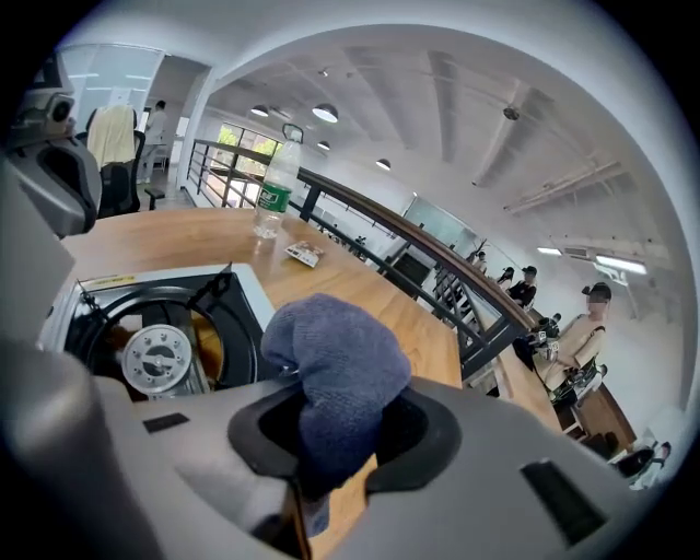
Prompt: Would the point at (434, 177) be more than 3.4 meters from the camera in this shot? Reply YES or NO.
Response: YES.

Prompt: I want to know how far the point at (423, 151) is from the point at (434, 177). Roughly is fine. Tell me briefly.
Response: Looks like 0.9 meters.

Prompt: Is the gap between the camera and the point at (395, 198) smaller than 10 meters? Reply YES or NO.
Response: YES.

Prompt: Which is the more faraway one, the point at (294, 170) or the point at (350, 220)? Tell me briefly.
Response: The point at (350, 220) is farther.

Prompt: Depth to the point at (423, 151), please. Roughly is fine. Tell me briefly.
Response: Around 4.0 meters.

Prompt: What's the camera depth reading for the point at (290, 185)? Roughly is fine. Tell me briefly.
Response: Roughly 0.4 meters from the viewpoint.

Prompt: In this picture, how far from the camera is the point at (410, 194)? Roughly is fine. Tell me briefly.
Response: Depth: 4.9 meters.

Prompt: What's the length of the vector from the point at (294, 170) to the point at (410, 194)? Roughly is fine. Tell me briefly.
Response: 5.8 meters or so.

